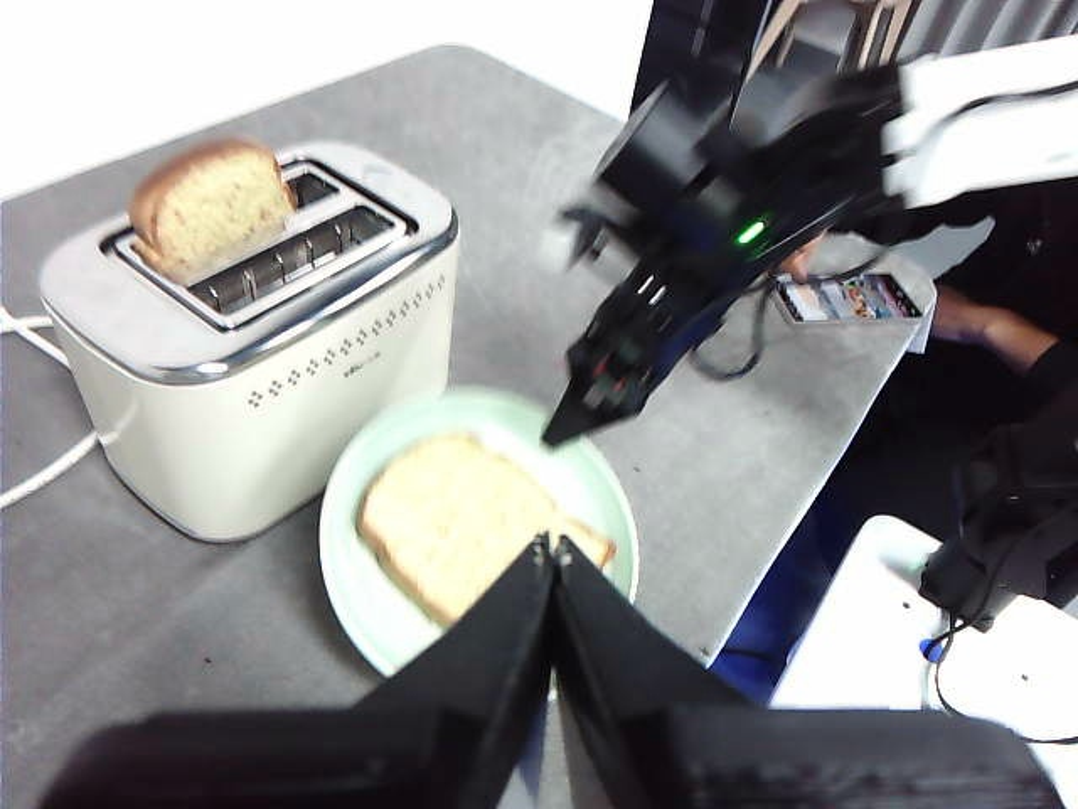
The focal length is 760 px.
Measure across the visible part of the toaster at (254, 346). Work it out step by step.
Actual span: about 25.7 cm
Edge pixels: (90, 414), (455, 265)
Apparent span = sqrt((455 - 90)^2 + (414 - 265)^2) = 394 px
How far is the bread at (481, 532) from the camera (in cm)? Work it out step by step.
Actual span: about 11.9 cm
Edge pixels: (422, 606), (528, 475)
Apparent span = sqrt((528 - 422)^2 + (606 - 475)^2) = 169 px
Depth = focal length * actual span / apparent span = 760 * 11.9 / 169 = 53.5 cm
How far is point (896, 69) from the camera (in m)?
0.39
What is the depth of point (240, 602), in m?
0.51
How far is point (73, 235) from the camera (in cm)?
73.9
